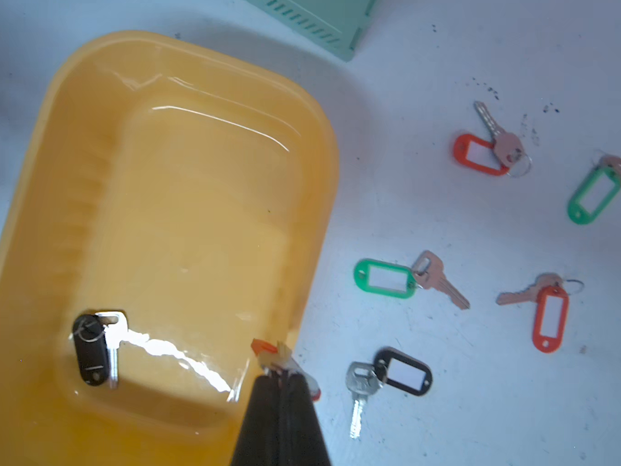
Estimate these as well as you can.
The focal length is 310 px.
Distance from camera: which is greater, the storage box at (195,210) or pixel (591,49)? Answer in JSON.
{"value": "pixel (591,49)"}
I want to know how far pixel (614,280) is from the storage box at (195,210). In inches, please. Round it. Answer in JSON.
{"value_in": 13}
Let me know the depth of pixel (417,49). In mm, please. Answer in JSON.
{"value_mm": 240}
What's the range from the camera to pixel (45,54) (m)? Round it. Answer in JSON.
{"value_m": 0.21}
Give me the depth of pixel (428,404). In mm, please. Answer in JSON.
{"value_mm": 251}
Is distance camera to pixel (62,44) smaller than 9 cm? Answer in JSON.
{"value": false}
